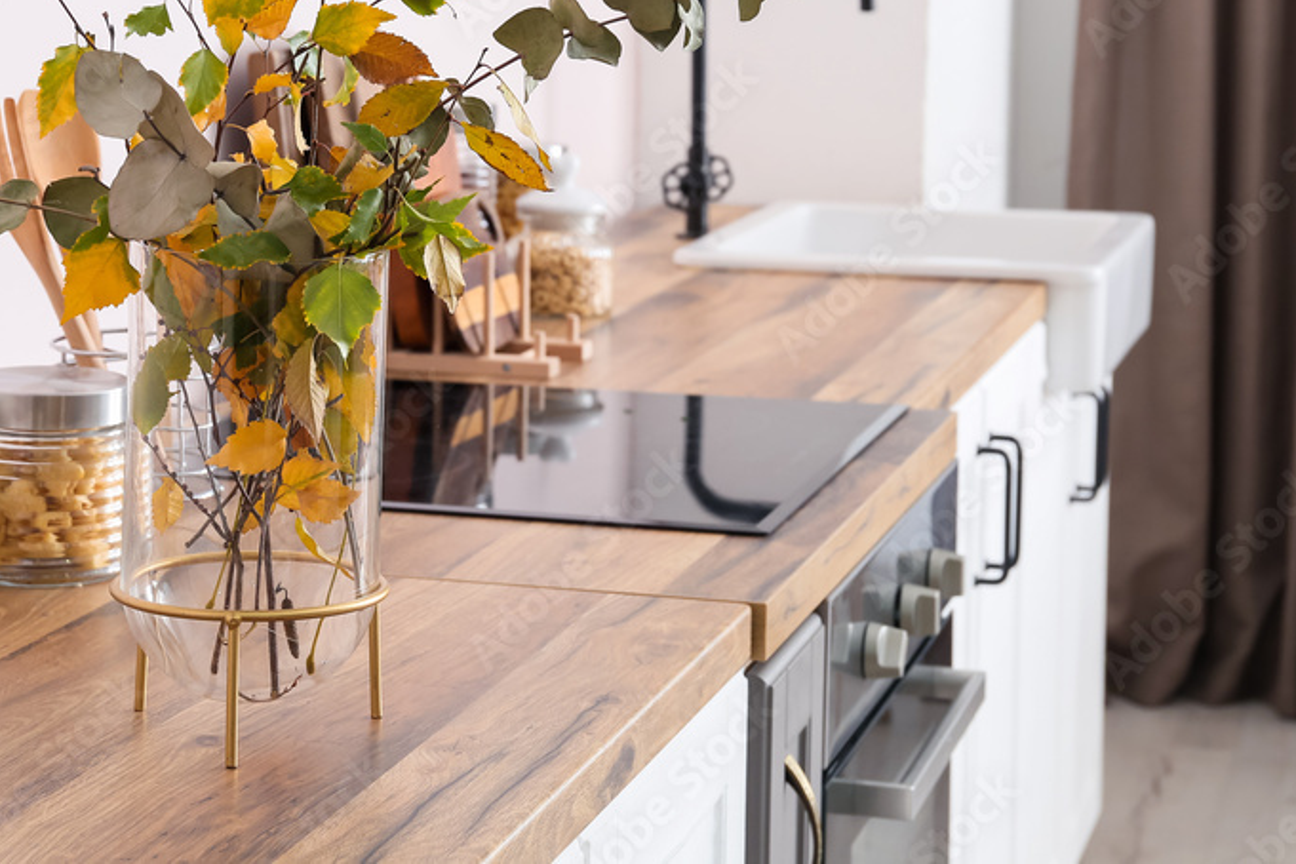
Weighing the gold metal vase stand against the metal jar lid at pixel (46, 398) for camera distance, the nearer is the gold metal vase stand.
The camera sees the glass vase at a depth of 1.43 m.
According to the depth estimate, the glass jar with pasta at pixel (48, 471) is 1.72 m from the camera.
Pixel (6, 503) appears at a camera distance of 1.73 m.
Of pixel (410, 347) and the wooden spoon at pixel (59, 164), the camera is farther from pixel (410, 347).
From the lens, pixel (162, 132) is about 1.35 m away.
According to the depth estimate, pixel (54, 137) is 1.89 m from the camera.
